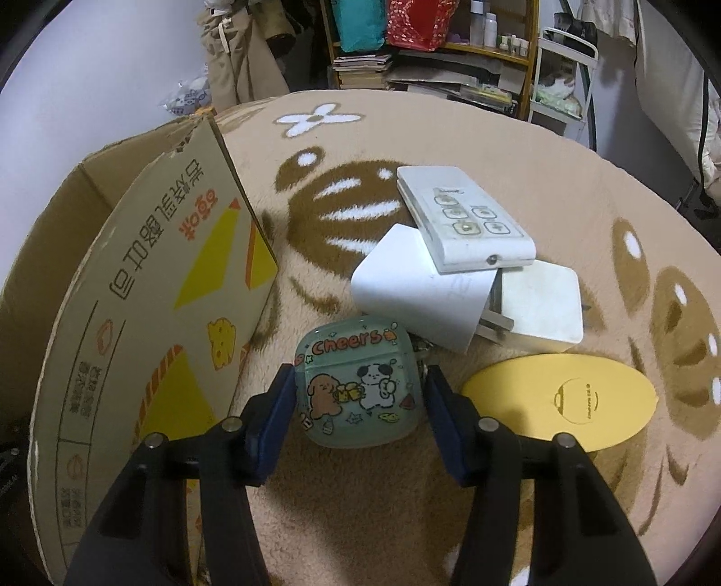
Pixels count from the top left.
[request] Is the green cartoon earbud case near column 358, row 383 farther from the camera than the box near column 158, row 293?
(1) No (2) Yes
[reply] 2
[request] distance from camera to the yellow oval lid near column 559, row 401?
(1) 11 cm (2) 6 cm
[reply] 1
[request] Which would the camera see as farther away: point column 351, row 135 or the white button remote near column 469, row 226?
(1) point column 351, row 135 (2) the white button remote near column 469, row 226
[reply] 1
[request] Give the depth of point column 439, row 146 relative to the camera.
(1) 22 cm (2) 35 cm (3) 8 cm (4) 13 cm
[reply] 1
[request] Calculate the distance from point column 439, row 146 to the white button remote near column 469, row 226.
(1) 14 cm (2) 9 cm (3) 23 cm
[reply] 1
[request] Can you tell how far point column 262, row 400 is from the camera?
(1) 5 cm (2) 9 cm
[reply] 2
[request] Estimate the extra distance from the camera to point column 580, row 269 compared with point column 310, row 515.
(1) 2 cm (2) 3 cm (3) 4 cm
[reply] 3
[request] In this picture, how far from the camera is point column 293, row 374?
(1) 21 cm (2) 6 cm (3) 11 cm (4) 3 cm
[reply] 3
